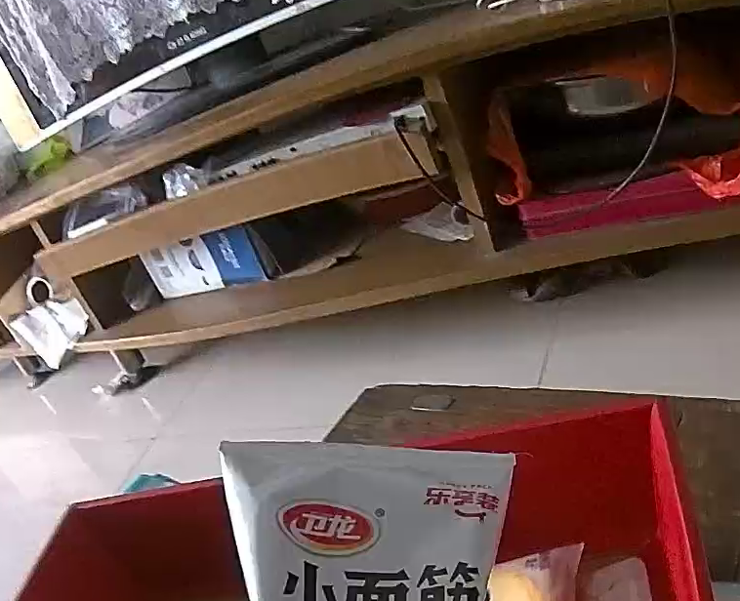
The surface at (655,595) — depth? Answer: The camera is 24.4 cm from the surface at (655,595).
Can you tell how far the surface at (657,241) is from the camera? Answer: It's about 77.3 cm away.
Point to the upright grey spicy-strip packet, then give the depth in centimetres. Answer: (367,575), 11.7 cm
